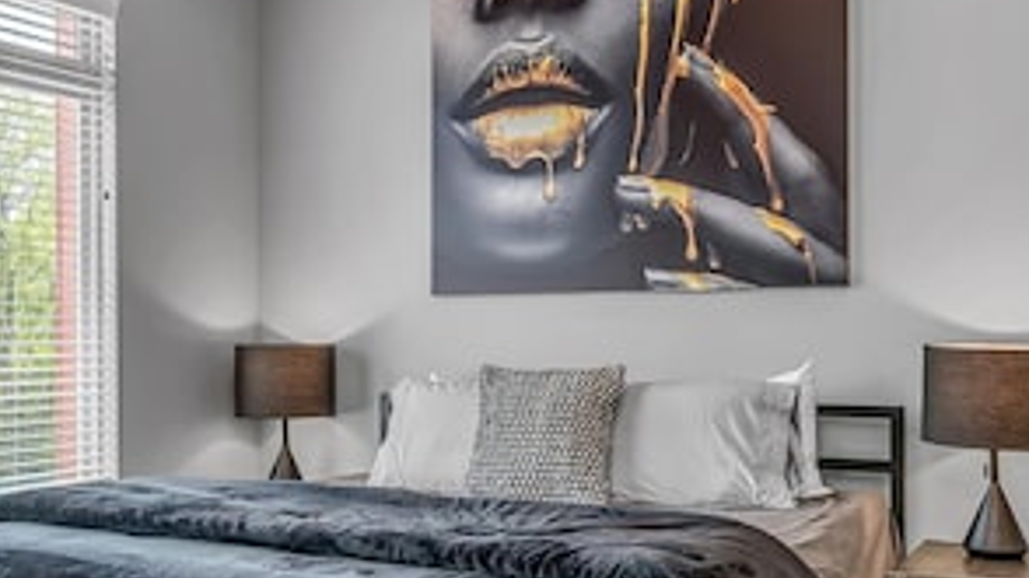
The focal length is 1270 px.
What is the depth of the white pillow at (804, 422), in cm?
352.0
